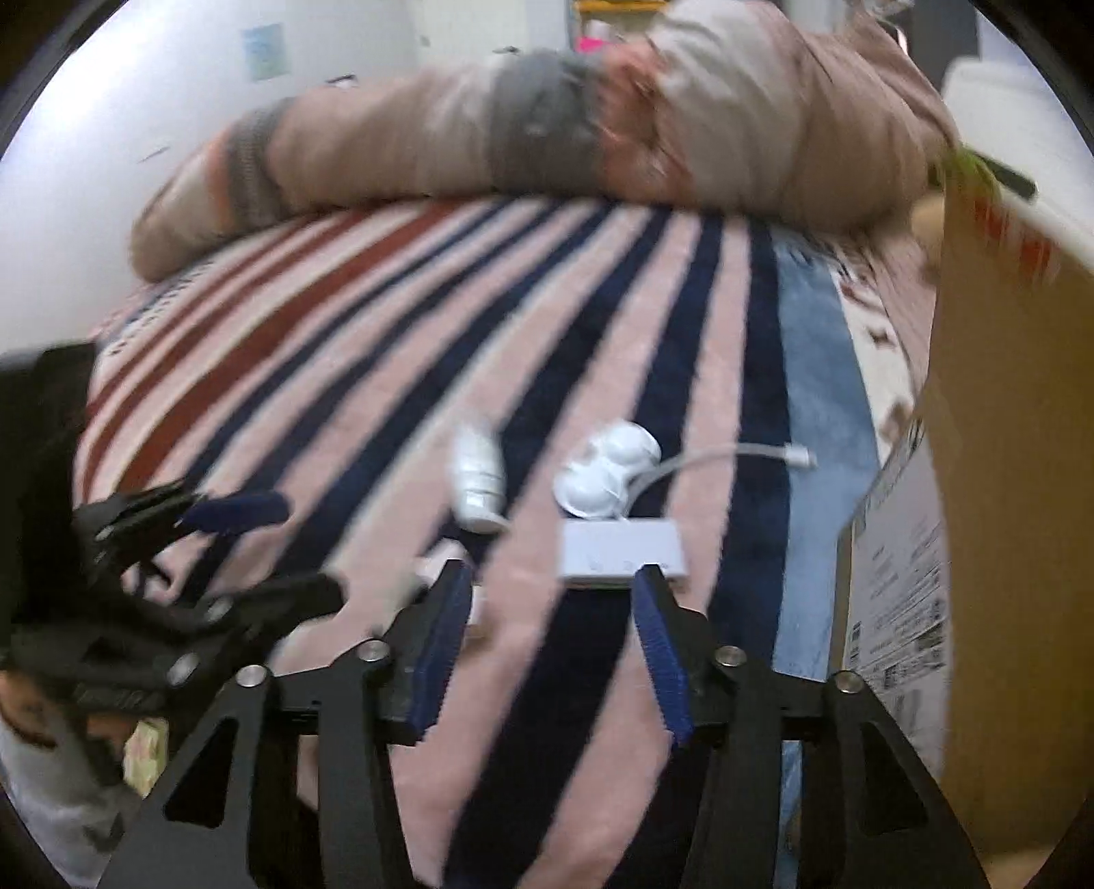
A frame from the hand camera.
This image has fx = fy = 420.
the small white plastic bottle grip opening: 2.5 cm
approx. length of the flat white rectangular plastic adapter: 5.1 cm
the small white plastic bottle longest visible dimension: 5.2 cm
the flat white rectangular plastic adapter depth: 16.8 cm
